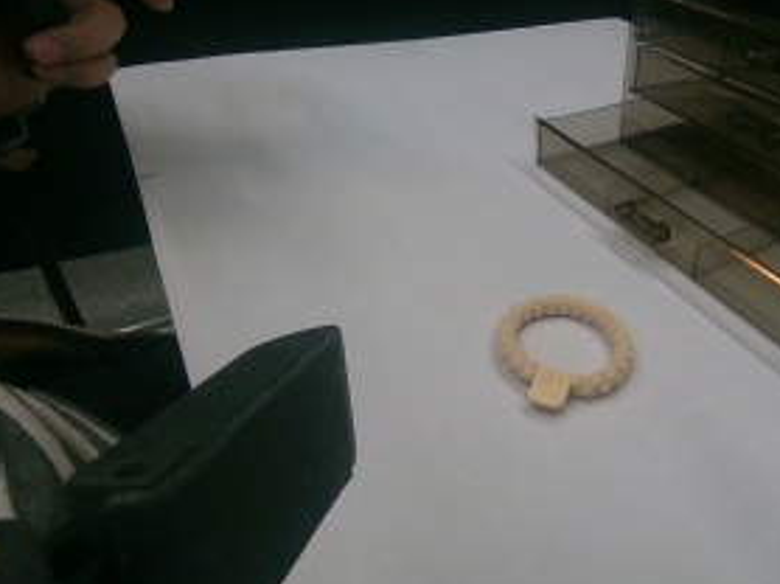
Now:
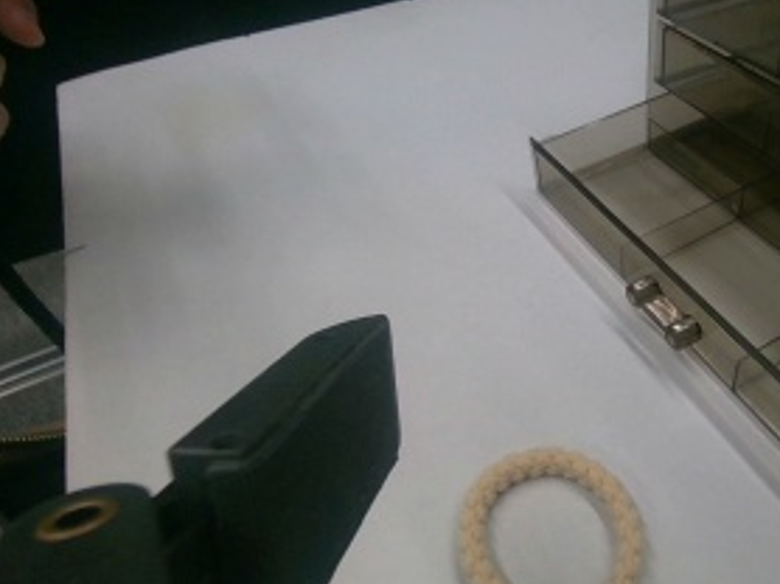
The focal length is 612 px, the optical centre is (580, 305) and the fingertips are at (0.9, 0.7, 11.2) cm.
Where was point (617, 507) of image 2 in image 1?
[613, 326]
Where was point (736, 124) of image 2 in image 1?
[692, 115]
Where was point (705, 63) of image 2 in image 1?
[671, 79]
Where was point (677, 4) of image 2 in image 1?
[650, 32]
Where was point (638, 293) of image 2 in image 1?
[623, 213]
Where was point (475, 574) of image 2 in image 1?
[513, 355]
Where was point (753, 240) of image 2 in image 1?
[704, 199]
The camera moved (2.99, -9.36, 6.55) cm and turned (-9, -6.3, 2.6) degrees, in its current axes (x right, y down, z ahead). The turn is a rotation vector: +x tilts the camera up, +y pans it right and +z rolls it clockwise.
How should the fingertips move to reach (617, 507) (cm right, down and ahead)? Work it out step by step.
Same point in image 1: (613, 326)
Lens distortion: small
With the camera's turn undone = (613, 326) rotated by (9, 6.3, -2.6) degrees = (681, 226)
Disparity in y = 226 − 507 = -281 px
Pixels from centre = 226 − 305 = -79 px
Depth = (focal length × move down − pixels from centre × move ahead) / disparity = (612 × (-9.36) − (-79) × 6.55) / (-281) = (-5728.32 − (-517.45)) / (-281) = -5210.87 / (-281) = 18.5 cm
Right of the camera = (x − centre x) × depth / focal length = (617 − 580) × 18.5 / 612 = 1.1 cm
Down from the camera = (y − centre y) × depth / focal length = (507 − 305) × 18.5 / 612 = 6.1 cm
From the fingertips = (right, down, depth) − fingertips = (1.1, 6.1, 18.5) − (0.9, 0.7, 11.2) = (0.2, 5.4, 7.3) cm
Between the fingers? no
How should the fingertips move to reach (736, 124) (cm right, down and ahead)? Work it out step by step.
Same point in image 1: (692, 115)
Lens distortion: small
With the camera's turn undone = (692, 115) rotated by (9, 6.3, -2.6) degrees = (761, -11)
Disparity in y = -11 − 124 = -135 px
Pixels from centre = -11 − 305 = -316 px
Depth = (focal length × move down − pixels from centre × move ahead) / disparity = (612 × (-9.36) − (-316) × 6.55) / (-135) = (-5728.32 − (-2069.8)) / (-135) = -3658.52 / (-135) = 27.1 cm
Right of the camera = (x − centre x) × depth / focal length = (736 − 580) × 27.1 / 612 = 6.9 cm
Down from the camera = (y − centre y) × depth / focal length = (124 − 305) × 27.1 / 612 = -8.0 cm
From the fingertips = (right, down, depth) − fingertips = (6.9, -8.0, 27.1) − (0.9, 0.7, 11.2) = (6.0, -8.7, 15.9) cm
Between the fingers? no
